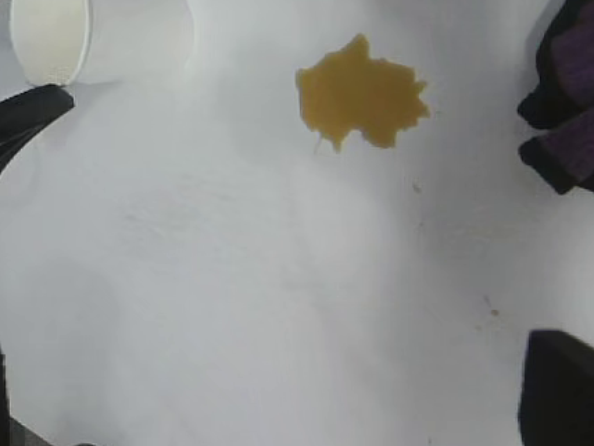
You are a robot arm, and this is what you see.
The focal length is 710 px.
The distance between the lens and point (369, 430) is 0.352 m.
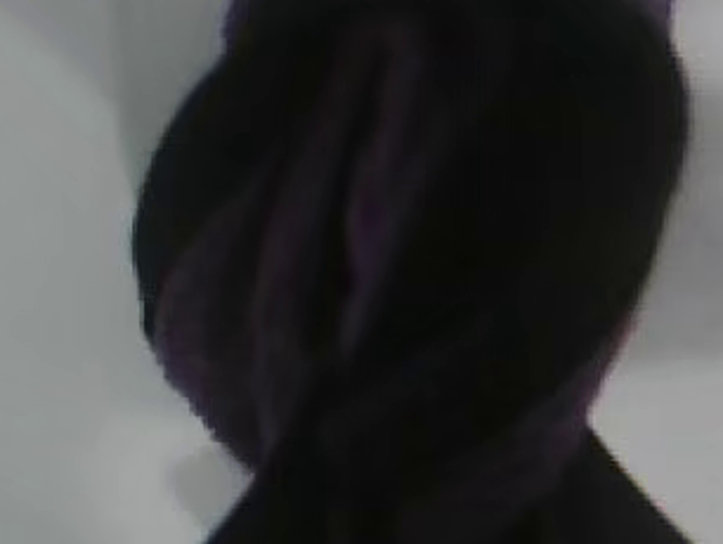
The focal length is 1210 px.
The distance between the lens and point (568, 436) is 0.102 m.
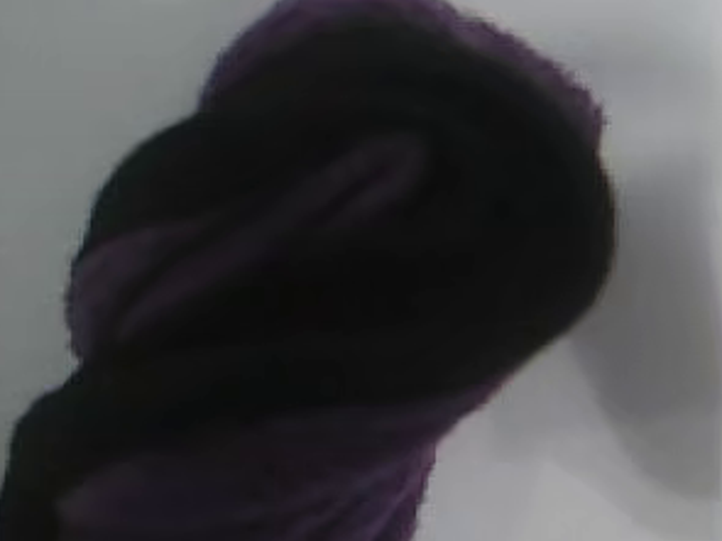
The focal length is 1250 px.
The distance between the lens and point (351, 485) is 0.111 m.
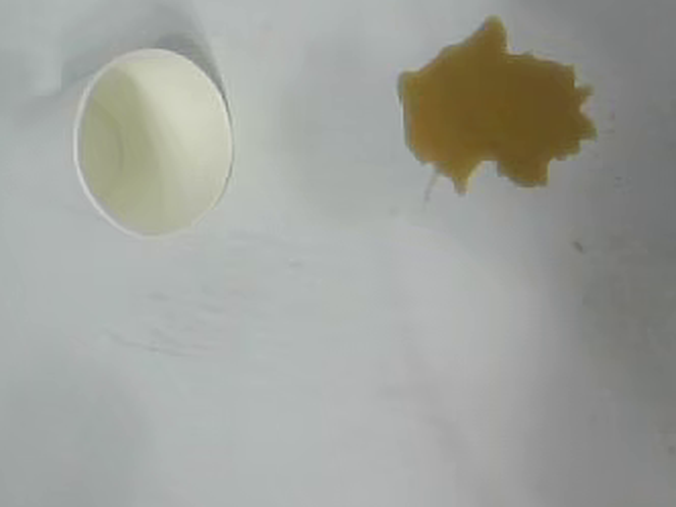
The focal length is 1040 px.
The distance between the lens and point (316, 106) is 0.383 m.
